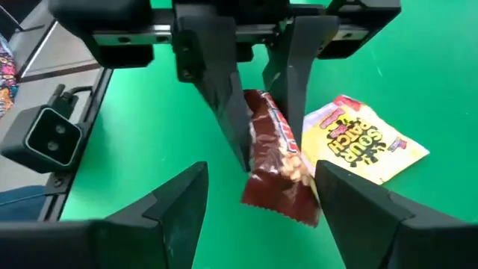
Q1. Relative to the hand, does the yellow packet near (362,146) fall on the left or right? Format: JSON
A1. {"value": "right"}

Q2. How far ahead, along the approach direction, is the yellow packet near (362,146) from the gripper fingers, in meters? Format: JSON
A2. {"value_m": 0.074}

